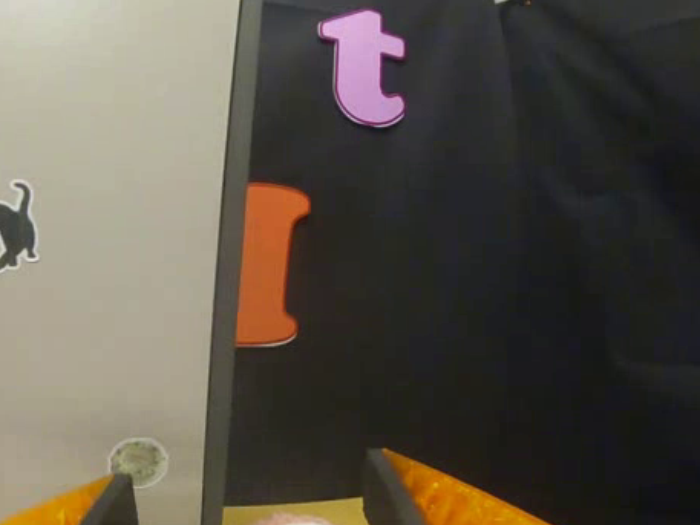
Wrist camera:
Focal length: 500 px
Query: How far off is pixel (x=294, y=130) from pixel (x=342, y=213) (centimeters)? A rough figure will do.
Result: They're about 20 centimeters apart.
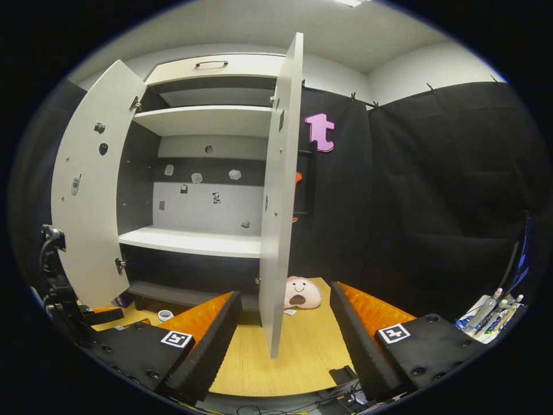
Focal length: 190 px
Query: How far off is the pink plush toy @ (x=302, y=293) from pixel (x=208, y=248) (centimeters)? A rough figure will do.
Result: They're about 43 centimeters apart.
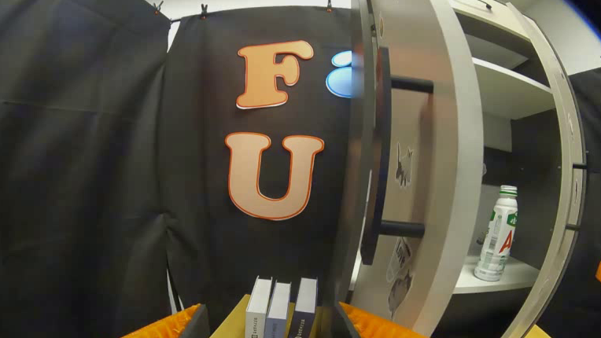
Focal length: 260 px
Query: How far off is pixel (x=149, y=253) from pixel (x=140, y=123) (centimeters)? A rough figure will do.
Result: They're about 49 centimeters apart.
